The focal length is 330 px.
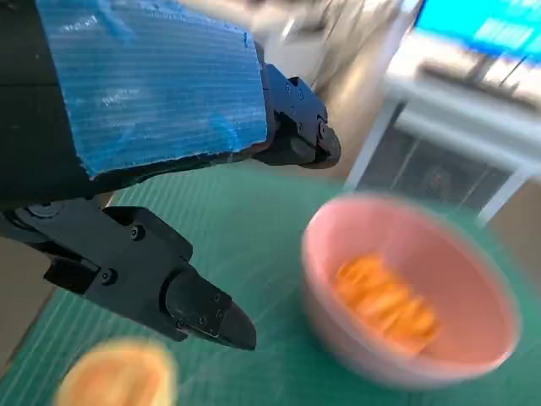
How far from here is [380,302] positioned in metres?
0.32

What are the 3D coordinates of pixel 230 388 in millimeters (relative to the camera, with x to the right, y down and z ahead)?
(-32, 151, 271)

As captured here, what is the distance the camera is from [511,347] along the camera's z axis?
0.26m

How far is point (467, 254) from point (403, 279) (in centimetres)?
7.3

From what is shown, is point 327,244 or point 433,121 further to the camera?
point 433,121

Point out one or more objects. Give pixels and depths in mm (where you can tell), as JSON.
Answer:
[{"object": "bowl", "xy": [472, 297], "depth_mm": 328}, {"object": "blurred bun", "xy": [115, 375]}]

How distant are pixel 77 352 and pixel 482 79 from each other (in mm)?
1271

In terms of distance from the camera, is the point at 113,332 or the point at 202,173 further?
the point at 202,173

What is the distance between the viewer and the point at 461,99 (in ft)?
3.19

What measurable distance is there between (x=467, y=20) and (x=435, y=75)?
16.6 cm

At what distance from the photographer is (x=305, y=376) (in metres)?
0.29

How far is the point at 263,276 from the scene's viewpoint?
1.208 ft

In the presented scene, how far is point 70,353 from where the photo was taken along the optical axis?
26.2 centimetres

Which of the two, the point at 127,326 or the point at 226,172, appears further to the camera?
the point at 226,172

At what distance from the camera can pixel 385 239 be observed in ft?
1.26

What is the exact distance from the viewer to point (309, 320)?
325 millimetres

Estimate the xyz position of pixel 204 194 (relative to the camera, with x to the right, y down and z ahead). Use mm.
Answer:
(-87, -15, 450)

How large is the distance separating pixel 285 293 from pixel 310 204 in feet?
0.55
